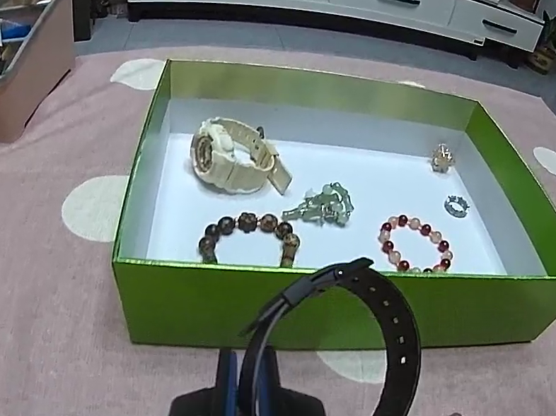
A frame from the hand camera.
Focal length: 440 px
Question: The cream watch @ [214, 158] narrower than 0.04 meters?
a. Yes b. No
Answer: b. No

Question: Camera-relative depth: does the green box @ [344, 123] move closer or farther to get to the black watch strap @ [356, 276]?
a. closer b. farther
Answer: a. closer

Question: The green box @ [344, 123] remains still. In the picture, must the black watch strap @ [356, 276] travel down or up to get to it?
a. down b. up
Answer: b. up

